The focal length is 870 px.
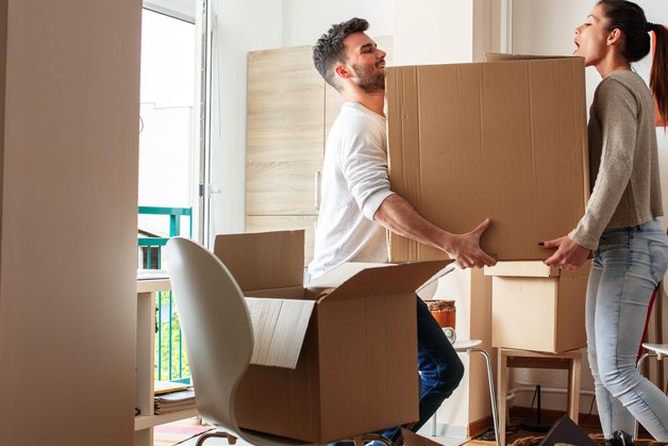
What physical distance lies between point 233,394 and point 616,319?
3.49 ft

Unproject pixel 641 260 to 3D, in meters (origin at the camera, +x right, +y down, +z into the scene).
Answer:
(0.79, 0.10, 2.18)

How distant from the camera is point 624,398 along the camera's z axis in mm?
2276

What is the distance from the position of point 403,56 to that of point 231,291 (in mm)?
2407

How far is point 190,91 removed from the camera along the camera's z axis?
4.87m

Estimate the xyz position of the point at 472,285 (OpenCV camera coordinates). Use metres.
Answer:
(0.59, 0.27, 3.66)

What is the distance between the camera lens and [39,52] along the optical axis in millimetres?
1697

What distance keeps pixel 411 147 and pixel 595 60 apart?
2.32 ft

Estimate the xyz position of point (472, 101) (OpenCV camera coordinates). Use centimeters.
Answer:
(31, -27, 193)

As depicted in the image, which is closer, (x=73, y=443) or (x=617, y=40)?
(x=73, y=443)

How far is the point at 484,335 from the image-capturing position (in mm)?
3778

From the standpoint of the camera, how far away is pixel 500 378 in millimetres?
3536

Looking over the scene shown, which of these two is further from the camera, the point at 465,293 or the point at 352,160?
the point at 465,293

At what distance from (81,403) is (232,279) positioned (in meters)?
0.44

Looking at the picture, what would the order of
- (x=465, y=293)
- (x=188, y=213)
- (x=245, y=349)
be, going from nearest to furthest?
1. (x=245, y=349)
2. (x=465, y=293)
3. (x=188, y=213)

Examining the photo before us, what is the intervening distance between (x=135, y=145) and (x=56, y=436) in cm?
62

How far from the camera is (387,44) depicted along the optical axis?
4.43 m

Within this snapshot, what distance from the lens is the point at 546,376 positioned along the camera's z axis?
3985 millimetres

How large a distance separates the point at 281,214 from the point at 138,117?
2.96m

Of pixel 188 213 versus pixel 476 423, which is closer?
pixel 476 423

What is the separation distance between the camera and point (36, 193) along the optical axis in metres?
1.69

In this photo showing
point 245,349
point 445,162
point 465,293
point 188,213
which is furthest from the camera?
point 188,213

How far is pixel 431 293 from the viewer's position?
3469 millimetres
